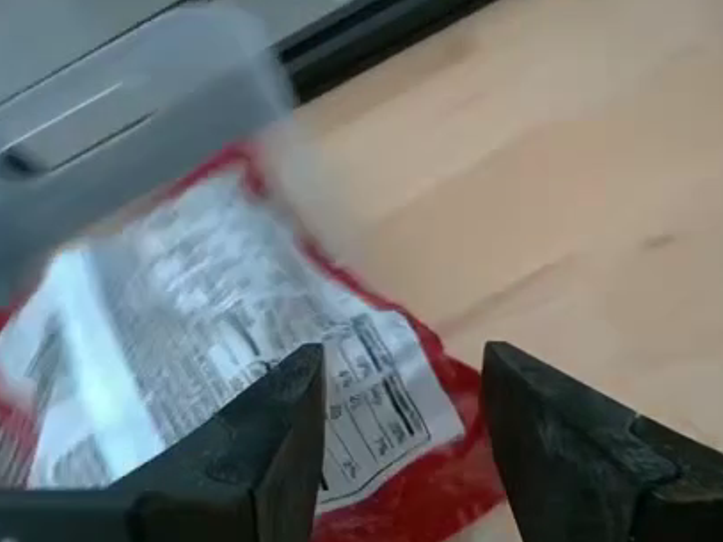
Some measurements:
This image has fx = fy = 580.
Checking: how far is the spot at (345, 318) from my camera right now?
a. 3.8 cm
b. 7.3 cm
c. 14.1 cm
c. 14.1 cm
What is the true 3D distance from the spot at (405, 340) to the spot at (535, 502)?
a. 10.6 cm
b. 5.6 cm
b. 5.6 cm
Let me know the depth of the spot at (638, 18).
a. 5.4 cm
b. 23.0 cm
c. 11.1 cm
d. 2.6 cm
b. 23.0 cm
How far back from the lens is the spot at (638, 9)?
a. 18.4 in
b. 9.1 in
b. 9.1 in
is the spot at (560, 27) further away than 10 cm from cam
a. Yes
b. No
a. Yes
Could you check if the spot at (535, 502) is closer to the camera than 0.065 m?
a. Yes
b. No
b. No
